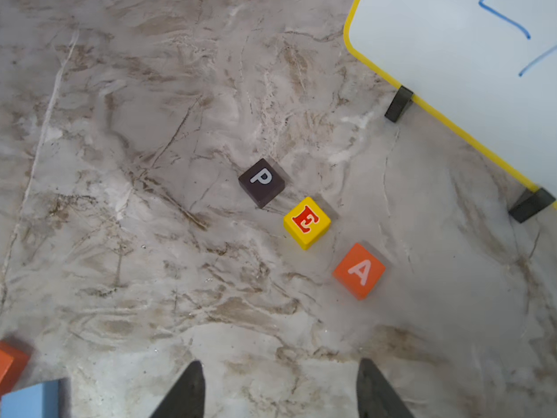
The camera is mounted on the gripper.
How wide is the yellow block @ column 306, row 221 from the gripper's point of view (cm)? 3.2
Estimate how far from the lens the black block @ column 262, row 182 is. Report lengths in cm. 25.9
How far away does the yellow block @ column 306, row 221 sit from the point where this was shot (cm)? 24.1
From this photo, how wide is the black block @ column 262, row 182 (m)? 0.030
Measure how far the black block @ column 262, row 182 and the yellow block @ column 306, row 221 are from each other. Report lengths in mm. 51
